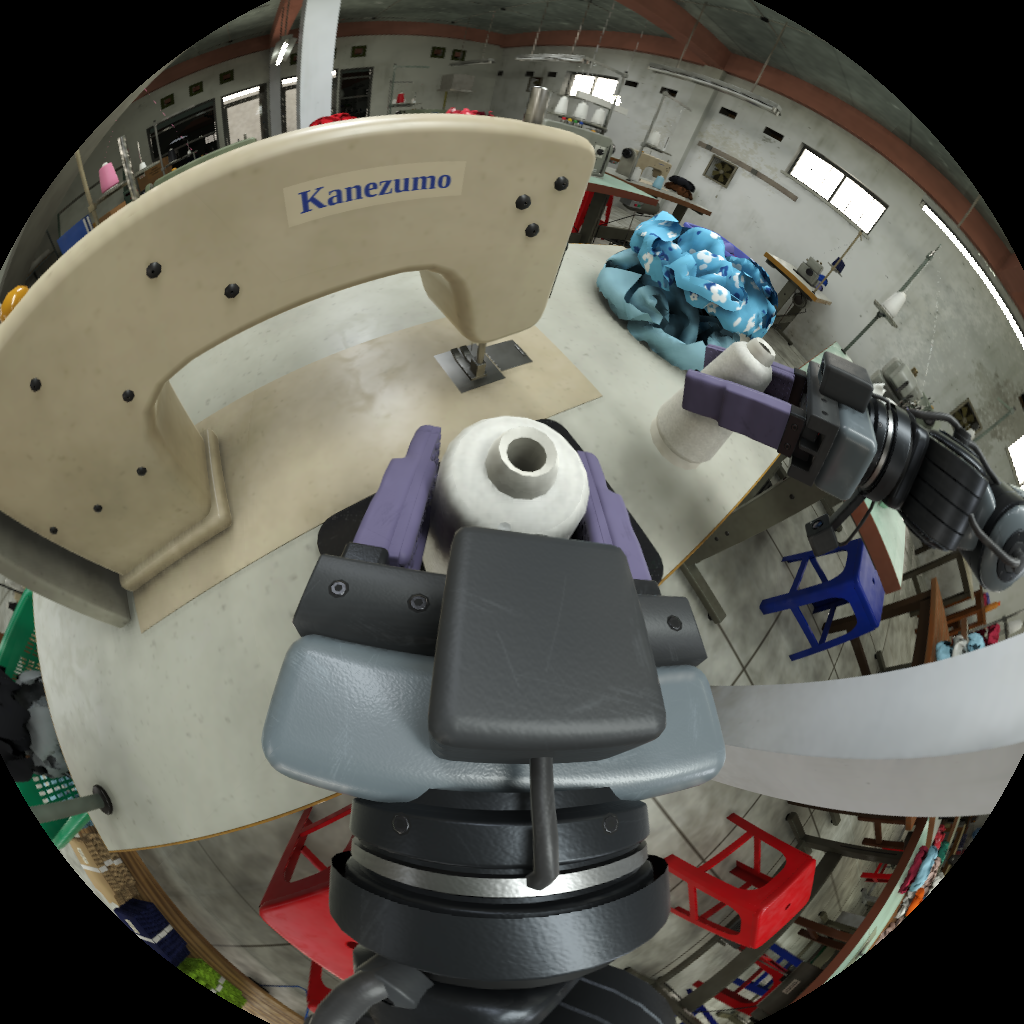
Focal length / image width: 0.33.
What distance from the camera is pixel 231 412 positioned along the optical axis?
0.812 ft

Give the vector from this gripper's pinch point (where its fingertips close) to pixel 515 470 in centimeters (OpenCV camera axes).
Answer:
(0.4, 1.1, -6.4)

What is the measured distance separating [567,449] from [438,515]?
4.9 cm

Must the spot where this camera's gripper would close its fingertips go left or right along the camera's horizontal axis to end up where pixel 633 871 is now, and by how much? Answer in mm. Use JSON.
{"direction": "right", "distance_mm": 25}

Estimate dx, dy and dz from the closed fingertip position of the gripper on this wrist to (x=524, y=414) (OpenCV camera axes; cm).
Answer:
(1.5, -6.7, 14.8)

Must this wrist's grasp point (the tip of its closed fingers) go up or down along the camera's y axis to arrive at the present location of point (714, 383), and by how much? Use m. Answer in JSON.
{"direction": "up", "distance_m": 0.059}

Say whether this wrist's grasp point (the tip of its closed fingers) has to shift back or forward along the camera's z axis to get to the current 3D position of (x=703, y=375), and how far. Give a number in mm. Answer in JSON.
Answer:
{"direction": "forward", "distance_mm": 28}

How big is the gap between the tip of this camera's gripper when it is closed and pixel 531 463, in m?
0.049

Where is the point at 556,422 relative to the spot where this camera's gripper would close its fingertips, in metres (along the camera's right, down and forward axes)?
(0.042, -0.055, 0.130)

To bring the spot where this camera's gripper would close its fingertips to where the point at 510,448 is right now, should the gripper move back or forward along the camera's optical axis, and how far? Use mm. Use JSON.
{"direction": "back", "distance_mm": 55}

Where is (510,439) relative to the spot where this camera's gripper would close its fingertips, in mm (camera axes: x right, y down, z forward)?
(3, 2, -59)

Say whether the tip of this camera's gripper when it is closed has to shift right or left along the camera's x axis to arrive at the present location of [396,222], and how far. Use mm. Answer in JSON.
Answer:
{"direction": "left", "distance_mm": 52}

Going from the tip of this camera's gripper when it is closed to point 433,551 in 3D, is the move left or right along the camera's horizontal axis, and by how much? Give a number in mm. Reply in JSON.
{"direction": "left", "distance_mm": 30}

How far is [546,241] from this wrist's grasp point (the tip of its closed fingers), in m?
0.156

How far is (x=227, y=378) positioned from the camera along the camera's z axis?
26.3 centimetres

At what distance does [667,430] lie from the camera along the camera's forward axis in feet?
0.791

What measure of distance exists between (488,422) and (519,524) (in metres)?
0.037

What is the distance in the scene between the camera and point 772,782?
0.464 meters

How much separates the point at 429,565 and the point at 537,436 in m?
0.091

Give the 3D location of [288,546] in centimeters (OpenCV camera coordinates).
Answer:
(-16.8, 2.6, 21.8)
